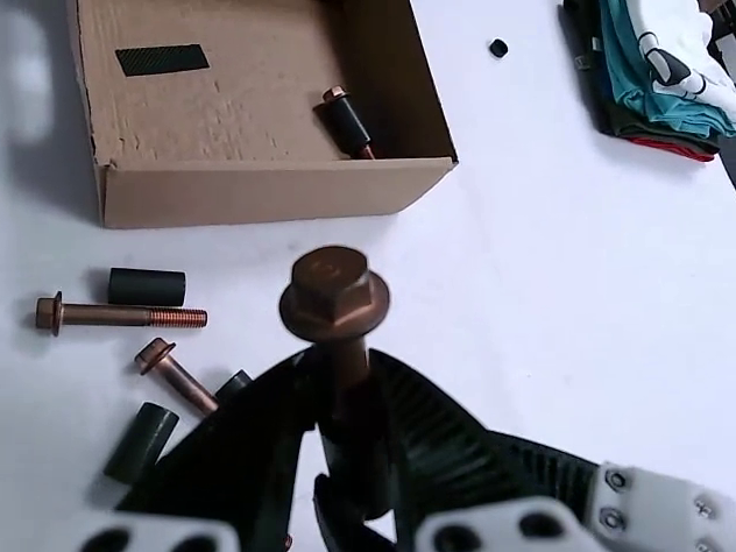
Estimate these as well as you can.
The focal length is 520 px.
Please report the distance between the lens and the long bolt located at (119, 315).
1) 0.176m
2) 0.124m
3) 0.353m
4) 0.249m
4

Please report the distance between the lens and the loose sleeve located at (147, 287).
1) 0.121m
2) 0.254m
2

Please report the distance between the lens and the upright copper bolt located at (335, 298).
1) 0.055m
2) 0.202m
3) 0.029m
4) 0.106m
4

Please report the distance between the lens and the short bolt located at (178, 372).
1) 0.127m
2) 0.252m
2

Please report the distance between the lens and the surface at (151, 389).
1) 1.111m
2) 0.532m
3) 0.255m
3

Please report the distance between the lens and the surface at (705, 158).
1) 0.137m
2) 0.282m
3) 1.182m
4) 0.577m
4

